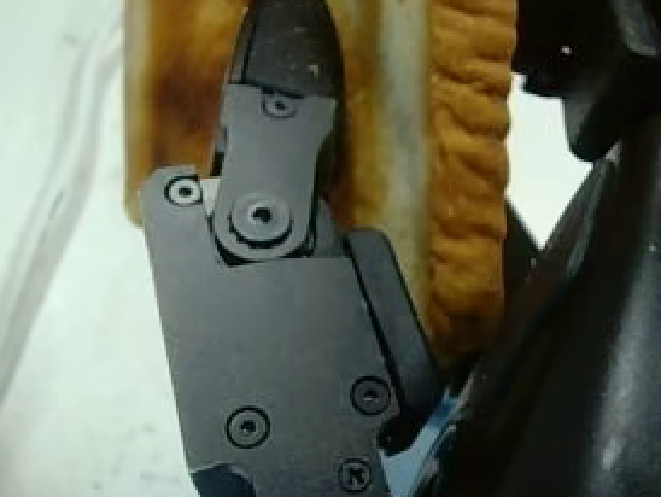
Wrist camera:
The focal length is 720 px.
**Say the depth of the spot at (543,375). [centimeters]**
6.0 cm

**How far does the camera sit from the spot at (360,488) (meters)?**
0.069 m

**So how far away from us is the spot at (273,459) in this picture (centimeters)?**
7.1 cm

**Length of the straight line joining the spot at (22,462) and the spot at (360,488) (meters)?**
0.197 m

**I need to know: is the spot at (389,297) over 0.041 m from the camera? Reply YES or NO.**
YES

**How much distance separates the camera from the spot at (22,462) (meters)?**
0.235 m

